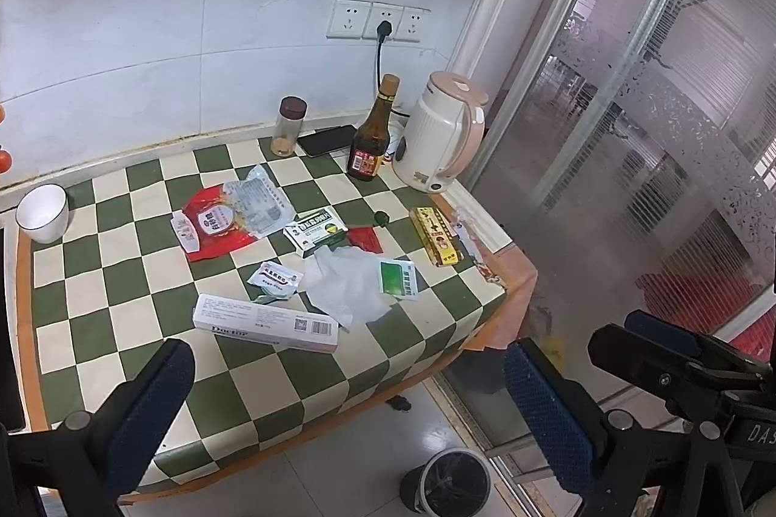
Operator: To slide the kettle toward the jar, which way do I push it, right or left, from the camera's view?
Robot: left
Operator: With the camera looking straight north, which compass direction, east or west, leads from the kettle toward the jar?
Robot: west
